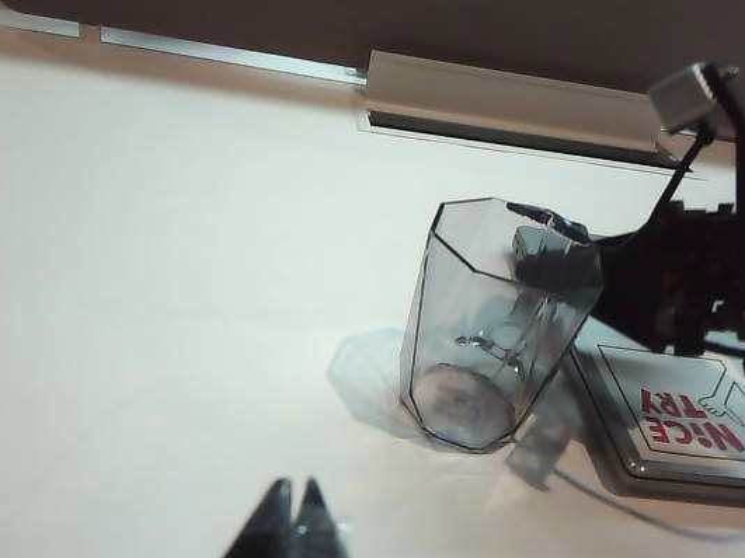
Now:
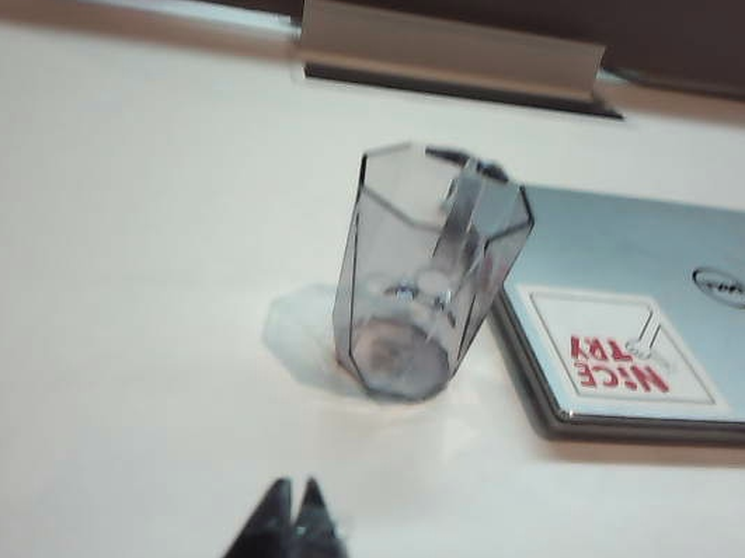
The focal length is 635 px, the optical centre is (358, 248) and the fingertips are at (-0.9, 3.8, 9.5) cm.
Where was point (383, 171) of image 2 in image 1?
[461, 224]
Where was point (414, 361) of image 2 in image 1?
[478, 409]
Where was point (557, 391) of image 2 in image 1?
[628, 446]
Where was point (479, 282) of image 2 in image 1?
[548, 335]
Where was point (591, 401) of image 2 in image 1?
[663, 457]
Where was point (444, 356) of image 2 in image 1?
[509, 407]
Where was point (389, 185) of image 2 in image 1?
[461, 236]
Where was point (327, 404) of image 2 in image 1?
[385, 444]
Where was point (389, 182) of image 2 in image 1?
[462, 234]
